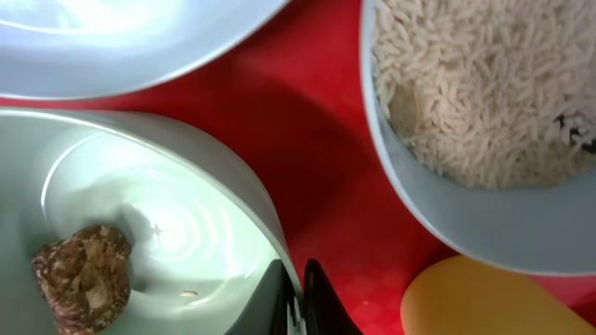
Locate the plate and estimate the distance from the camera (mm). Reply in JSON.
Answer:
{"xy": [113, 38], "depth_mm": 91}

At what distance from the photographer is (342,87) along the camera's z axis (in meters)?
0.104

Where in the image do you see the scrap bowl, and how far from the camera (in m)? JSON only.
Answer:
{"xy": [169, 214], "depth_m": 0.123}

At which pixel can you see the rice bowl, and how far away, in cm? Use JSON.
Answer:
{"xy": [484, 228], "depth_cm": 9.3}

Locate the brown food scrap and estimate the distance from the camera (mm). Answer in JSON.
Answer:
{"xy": [85, 274], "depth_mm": 119}

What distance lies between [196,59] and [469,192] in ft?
0.318

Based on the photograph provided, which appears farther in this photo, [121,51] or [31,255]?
[31,255]

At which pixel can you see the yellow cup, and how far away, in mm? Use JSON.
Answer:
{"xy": [484, 302], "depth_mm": 110}

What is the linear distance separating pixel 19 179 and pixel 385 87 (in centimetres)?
13.4

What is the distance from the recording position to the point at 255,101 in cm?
10.5

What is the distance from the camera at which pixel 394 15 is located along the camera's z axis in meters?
0.086

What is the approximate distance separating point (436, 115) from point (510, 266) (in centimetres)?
4.9

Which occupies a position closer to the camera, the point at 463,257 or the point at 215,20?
the point at 215,20

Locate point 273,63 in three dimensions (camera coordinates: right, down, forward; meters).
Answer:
(-0.008, -0.035, 0.100)

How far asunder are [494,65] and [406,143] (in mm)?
34

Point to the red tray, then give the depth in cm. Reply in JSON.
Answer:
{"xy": [317, 140], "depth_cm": 11.2}

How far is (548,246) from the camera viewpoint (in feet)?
0.288

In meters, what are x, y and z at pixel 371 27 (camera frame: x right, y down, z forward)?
(0.021, -0.040, 0.086)

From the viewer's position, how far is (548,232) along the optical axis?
0.297 feet

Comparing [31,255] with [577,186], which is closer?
[577,186]

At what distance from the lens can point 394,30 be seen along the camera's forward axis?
8.7cm

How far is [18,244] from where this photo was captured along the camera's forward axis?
116mm

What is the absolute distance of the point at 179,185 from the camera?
11.7 cm
